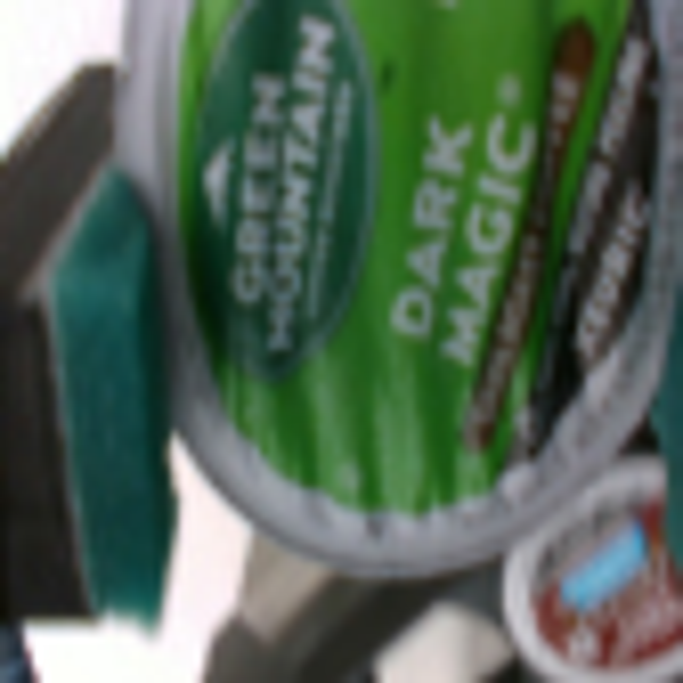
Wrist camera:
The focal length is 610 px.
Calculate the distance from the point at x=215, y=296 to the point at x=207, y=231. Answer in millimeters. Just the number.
12
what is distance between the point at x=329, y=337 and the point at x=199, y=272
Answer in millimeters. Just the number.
26
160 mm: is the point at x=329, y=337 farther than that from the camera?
no
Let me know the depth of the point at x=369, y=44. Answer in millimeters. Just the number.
85
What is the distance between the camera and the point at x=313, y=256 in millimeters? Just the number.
102
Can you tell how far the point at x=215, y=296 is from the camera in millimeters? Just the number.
108
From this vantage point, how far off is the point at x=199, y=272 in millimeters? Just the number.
107
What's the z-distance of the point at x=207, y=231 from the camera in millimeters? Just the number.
103
